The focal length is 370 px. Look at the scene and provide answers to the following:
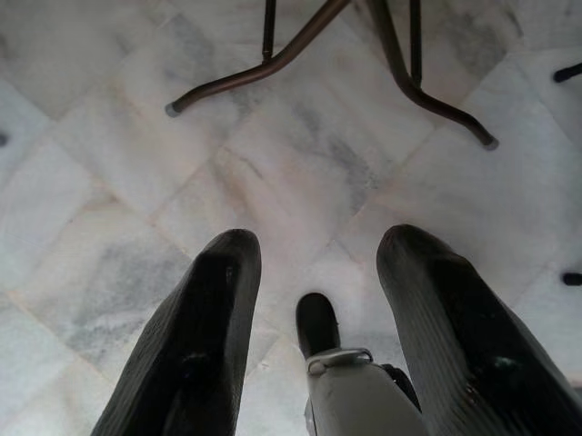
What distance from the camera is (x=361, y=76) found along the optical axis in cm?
75.5

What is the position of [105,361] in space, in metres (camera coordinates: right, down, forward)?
(-0.331, 0.251, 0.645)

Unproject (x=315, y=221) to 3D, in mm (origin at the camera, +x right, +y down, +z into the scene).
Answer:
(38, 6, 698)

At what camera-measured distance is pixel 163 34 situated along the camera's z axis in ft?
2.62

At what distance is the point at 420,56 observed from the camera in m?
0.61

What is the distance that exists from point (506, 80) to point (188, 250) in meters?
0.76

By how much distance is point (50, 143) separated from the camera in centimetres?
73.5

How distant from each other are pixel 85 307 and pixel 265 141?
450 millimetres

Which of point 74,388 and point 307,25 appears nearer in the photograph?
point 307,25

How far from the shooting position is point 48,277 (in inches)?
26.31

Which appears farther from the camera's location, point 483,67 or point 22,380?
point 483,67

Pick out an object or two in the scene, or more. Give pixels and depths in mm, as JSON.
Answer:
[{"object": "marble floor", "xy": [274, 173], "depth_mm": 713}, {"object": "table legs", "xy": [400, 73], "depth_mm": 535}]

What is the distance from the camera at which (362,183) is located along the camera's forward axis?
0.71 metres

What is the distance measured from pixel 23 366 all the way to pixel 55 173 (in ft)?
1.16

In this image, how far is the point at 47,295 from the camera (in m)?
0.66

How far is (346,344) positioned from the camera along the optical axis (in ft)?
2.17

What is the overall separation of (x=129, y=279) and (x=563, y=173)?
0.89 meters

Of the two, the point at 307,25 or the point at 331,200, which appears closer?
the point at 307,25
